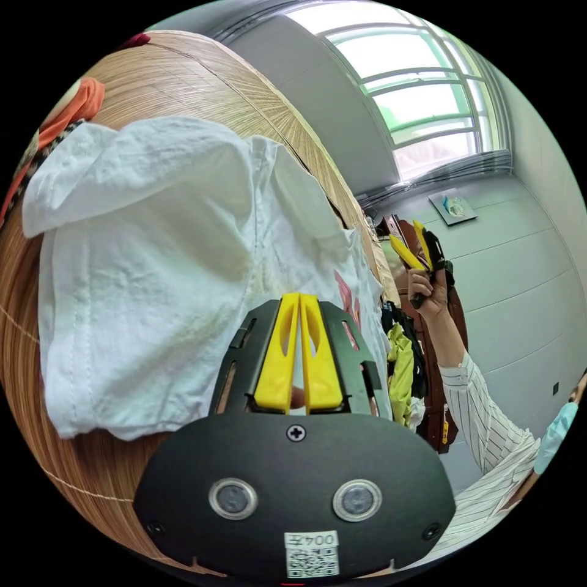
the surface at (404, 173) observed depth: 1.88 metres
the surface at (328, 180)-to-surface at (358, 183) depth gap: 1.45 metres
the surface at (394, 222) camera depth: 1.98 metres
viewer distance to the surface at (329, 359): 0.08 metres
